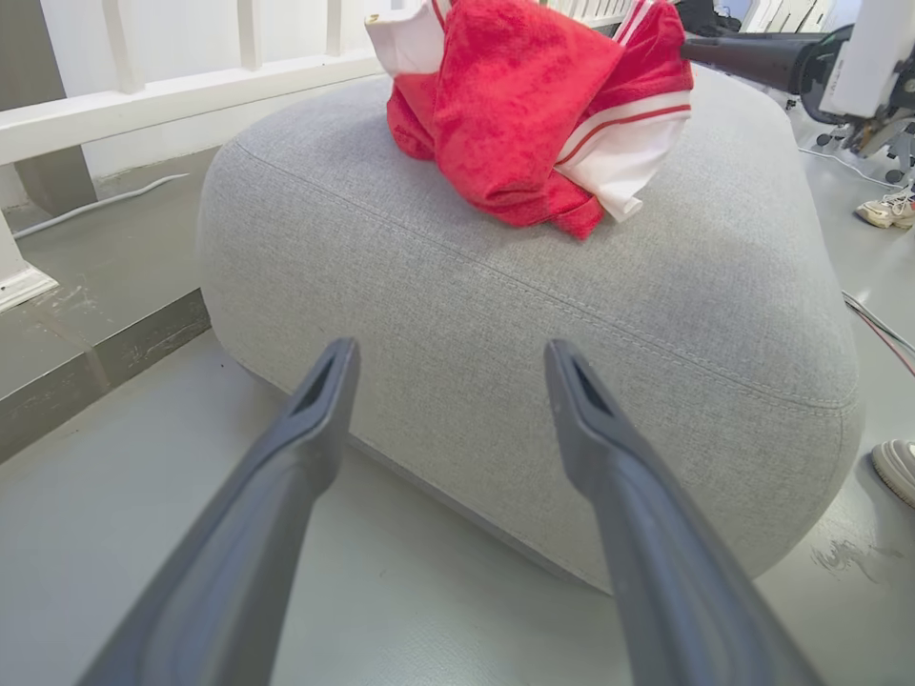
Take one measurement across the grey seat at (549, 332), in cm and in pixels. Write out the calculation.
Actual size ≈ 53.6 cm
Opposite edges: (220, 343), (852, 322)
Size in pixels = √((852 - 220)² + (343 - 322)²) = 632 px
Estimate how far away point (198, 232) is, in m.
0.420
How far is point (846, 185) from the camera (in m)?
1.881
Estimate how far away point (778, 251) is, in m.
0.345
